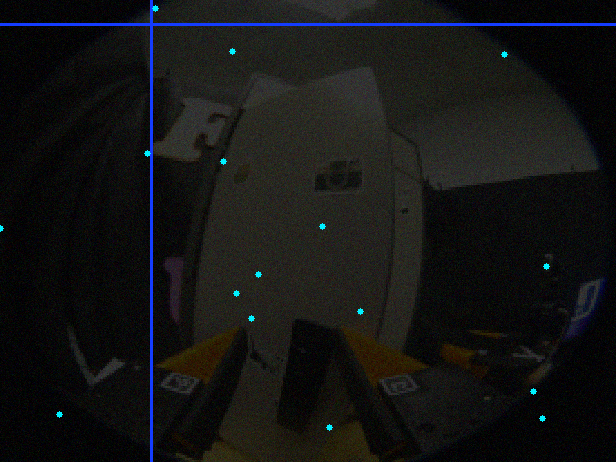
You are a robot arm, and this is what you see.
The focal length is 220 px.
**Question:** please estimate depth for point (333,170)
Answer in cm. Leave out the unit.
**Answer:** 17.7

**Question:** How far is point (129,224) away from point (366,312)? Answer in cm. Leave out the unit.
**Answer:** 63.6

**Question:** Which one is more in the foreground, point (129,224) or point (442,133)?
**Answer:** point (129,224)

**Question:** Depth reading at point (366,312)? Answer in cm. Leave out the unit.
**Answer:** 13.3

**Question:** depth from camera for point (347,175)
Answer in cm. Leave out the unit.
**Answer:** 16.8

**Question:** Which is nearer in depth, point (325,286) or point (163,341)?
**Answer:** point (325,286)

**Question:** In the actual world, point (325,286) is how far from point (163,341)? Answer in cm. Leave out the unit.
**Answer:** 67.6

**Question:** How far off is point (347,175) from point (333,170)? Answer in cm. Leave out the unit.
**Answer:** 1.5

